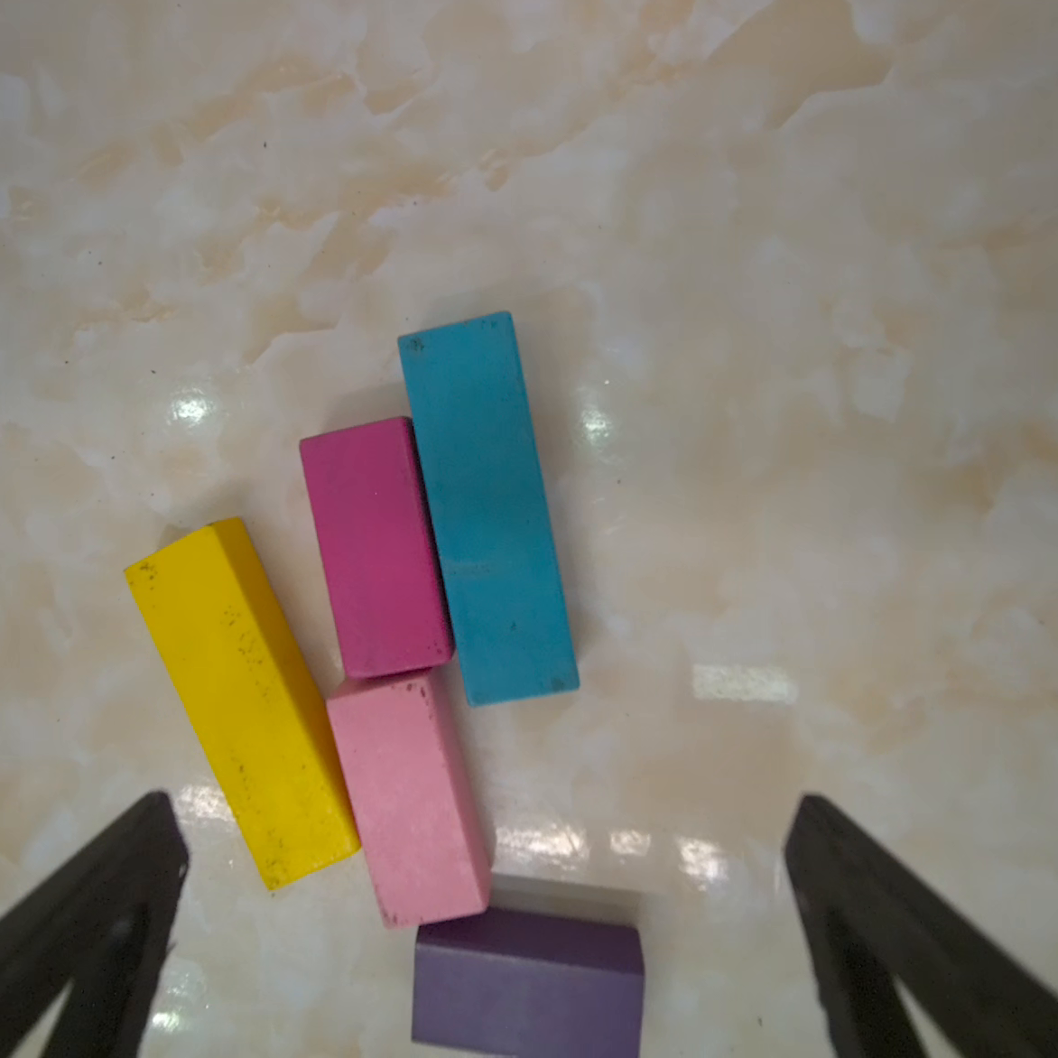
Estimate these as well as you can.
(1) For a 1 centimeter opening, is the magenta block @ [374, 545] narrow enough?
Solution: no
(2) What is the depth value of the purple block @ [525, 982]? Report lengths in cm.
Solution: Roughly 15.7 centimeters.
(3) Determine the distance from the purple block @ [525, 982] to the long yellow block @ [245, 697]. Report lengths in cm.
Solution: It comes to 10.1 centimeters.
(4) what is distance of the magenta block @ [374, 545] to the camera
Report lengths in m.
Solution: Looks like 0.156 meters.
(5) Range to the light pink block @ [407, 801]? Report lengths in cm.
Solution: Roughly 15.8 centimeters from the viewpoint.
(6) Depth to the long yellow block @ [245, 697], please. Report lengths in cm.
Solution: 16.2 centimeters.
